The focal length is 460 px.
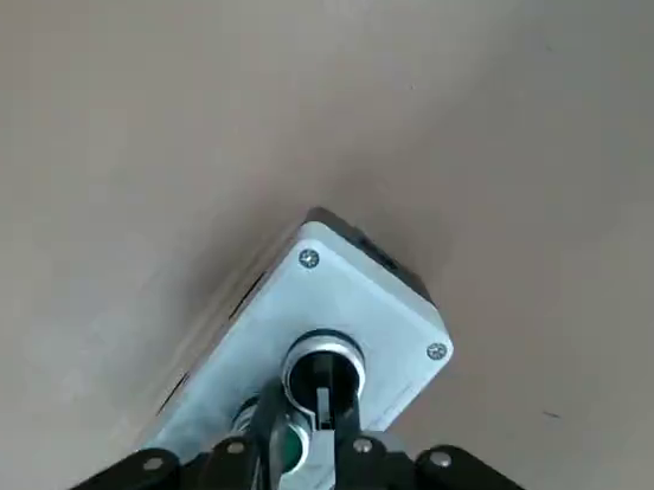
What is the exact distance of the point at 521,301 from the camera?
0.228m

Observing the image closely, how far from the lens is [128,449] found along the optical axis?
259mm

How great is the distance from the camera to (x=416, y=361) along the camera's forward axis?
0.549ft

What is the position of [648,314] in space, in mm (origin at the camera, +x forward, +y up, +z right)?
(227, -35, 163)

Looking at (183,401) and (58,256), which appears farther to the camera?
(58,256)

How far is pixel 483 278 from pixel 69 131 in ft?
0.688

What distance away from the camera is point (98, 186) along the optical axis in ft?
0.723

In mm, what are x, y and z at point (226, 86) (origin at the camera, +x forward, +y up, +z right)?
(207, 71, -45)

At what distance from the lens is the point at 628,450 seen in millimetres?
248

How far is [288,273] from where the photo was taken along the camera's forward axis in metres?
0.159

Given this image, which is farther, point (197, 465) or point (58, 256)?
point (58, 256)

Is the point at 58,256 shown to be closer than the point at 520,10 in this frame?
No

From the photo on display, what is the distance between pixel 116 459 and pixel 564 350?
0.253 m

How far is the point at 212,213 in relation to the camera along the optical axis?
0.222 m

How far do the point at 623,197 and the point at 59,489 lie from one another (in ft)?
1.124

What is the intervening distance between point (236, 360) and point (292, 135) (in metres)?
0.104

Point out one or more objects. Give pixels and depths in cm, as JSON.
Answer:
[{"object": "dark button", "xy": [324, 358], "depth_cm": 15.7}, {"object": "green button", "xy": [293, 445], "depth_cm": 16.0}]

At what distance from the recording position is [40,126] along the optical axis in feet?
0.703
